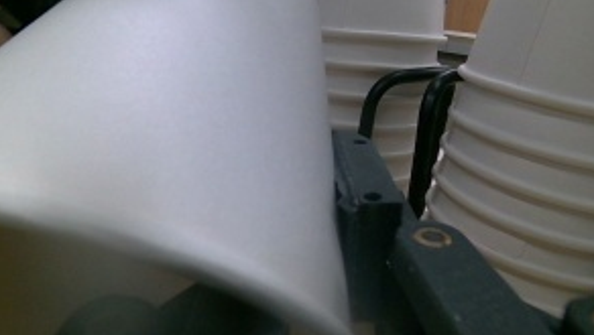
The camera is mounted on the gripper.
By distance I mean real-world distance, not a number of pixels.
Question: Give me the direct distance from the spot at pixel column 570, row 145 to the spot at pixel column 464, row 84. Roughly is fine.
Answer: 5cm

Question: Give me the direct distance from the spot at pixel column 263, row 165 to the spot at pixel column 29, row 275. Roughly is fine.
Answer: 7cm

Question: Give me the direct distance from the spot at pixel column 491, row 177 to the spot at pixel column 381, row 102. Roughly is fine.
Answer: 6cm

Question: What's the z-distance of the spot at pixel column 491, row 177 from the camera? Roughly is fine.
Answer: 16cm

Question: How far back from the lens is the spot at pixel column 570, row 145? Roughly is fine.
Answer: 15cm

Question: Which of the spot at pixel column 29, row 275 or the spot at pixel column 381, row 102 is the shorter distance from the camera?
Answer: The spot at pixel column 29, row 275

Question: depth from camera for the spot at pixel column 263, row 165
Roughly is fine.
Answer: 7cm

